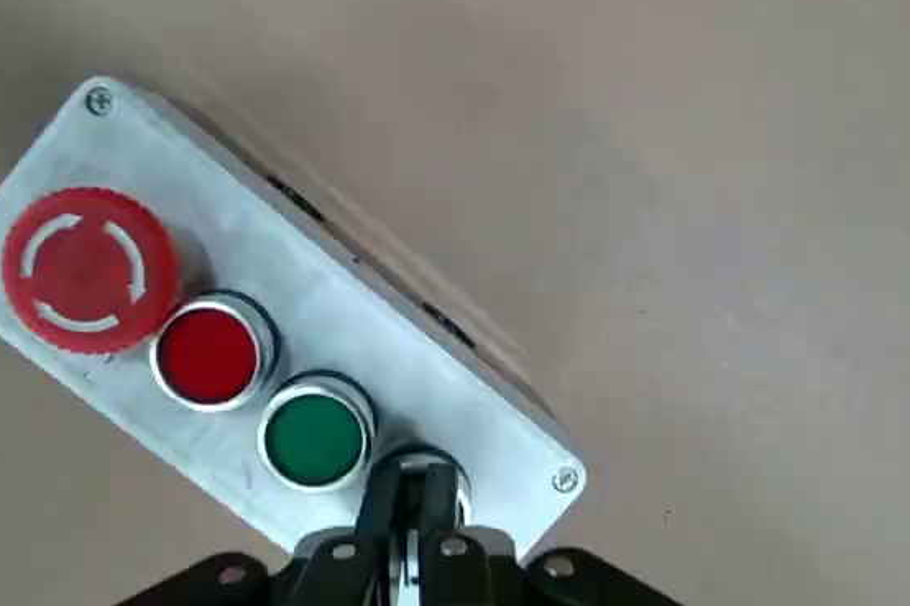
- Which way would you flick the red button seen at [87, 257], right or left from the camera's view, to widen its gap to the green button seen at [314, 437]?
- left
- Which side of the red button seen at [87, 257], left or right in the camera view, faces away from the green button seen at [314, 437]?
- left
